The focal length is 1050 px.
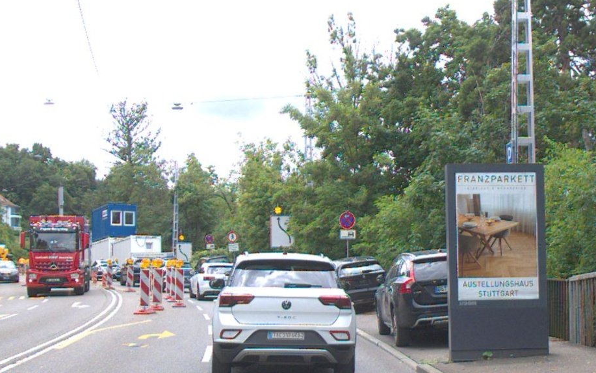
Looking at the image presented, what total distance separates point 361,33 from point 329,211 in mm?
12485

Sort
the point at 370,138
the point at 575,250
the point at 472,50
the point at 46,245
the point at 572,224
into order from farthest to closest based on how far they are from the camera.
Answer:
1. the point at 46,245
2. the point at 370,138
3. the point at 472,50
4. the point at 575,250
5. the point at 572,224

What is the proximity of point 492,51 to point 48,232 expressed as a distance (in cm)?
2238

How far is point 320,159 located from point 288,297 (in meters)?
41.5

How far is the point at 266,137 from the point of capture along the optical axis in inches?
2705

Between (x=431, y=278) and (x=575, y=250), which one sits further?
(x=575, y=250)

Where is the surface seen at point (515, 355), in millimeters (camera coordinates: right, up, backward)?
(3034, -2234, -14372)

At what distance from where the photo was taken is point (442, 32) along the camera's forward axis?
4772 centimetres

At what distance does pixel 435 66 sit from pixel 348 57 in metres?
6.28

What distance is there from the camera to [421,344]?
57.8 ft

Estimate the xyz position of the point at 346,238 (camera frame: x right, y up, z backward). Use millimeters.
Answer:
(2022, -2086, -44084)

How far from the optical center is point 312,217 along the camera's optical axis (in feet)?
156

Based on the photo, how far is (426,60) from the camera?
47868 millimetres

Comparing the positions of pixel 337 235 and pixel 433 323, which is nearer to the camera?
pixel 433 323

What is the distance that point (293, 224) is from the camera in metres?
54.4

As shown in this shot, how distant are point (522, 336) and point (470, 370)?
1.63m

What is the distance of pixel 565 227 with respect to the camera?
22110mm

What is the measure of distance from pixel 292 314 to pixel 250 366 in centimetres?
111

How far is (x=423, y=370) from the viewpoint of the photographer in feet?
47.2

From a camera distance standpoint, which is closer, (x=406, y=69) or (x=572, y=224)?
(x=572, y=224)

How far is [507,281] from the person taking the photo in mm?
14557

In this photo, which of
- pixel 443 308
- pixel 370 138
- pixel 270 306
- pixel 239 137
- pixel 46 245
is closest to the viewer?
pixel 270 306

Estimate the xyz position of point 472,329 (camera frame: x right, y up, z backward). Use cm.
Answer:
(244, -189, -1443)
